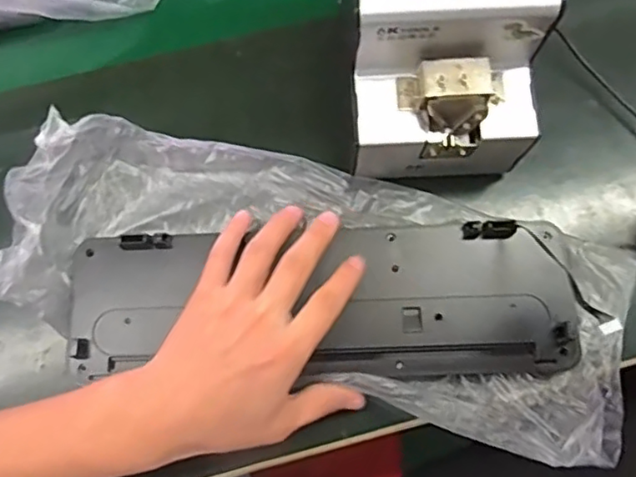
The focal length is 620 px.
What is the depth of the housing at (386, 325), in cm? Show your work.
Endpoints: (69, 313), (575, 296)
Physical size ≈ 37.2 cm
Apparent size = √((575 - 69)² + (313 - 296)²) = 506 px
Depth = focal length × physical size / apparent size = 620 × 37.2 / 506 = 45.6 cm
